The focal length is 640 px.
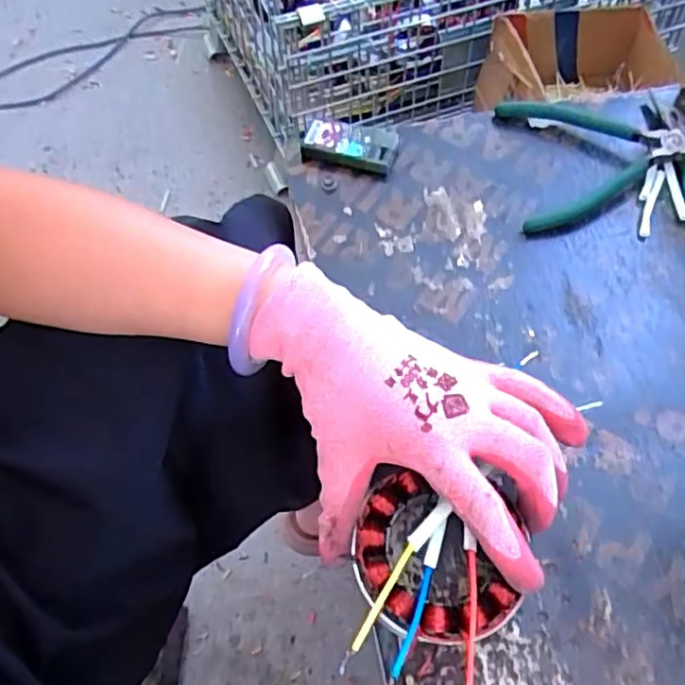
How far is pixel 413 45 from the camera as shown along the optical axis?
103.5 cm

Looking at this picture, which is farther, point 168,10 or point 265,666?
point 168,10

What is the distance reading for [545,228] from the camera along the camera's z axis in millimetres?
447

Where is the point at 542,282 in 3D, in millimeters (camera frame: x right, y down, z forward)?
(133, -39, 421)

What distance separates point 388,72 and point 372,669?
889 mm

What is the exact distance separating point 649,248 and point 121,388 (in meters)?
0.359

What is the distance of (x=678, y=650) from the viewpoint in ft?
1.025

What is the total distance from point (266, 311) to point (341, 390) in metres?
0.052

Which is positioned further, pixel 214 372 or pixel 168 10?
pixel 168 10

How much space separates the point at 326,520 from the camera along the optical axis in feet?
1.049

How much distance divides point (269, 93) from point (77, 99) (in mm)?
550

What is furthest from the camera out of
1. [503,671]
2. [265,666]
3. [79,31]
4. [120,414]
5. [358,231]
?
[79,31]

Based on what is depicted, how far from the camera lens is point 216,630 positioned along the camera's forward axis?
831 mm

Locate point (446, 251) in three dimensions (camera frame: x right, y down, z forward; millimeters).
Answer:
(70, -61, 432)

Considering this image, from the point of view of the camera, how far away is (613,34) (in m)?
1.067

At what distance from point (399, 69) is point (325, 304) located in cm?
87.7

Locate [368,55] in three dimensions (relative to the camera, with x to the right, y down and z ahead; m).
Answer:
(0.043, -0.454, 1.025)

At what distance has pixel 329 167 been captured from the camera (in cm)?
47.7

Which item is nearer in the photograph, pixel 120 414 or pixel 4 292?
pixel 4 292

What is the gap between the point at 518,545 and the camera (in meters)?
0.283

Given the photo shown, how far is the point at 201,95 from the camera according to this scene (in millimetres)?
1410

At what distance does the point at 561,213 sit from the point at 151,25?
1.403 metres

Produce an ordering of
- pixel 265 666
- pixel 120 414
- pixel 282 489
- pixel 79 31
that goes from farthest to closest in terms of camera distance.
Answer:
pixel 79 31, pixel 265 666, pixel 282 489, pixel 120 414
